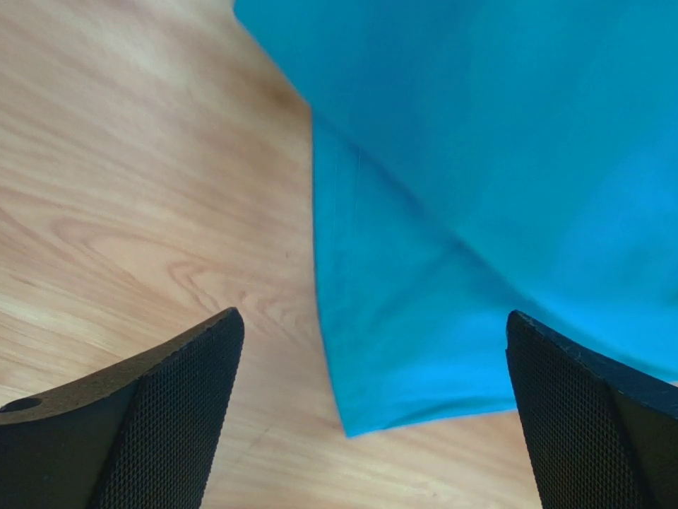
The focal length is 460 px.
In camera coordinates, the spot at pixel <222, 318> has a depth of 0.132 metres.
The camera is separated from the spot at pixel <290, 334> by 0.217 metres.
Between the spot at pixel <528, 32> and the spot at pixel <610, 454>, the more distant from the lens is the spot at pixel <528, 32>.
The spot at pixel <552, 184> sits 0.181 metres from the camera.
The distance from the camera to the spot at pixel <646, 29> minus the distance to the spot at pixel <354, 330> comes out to -0.064 metres.
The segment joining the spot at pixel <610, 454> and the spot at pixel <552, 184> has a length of 0.128 metres.
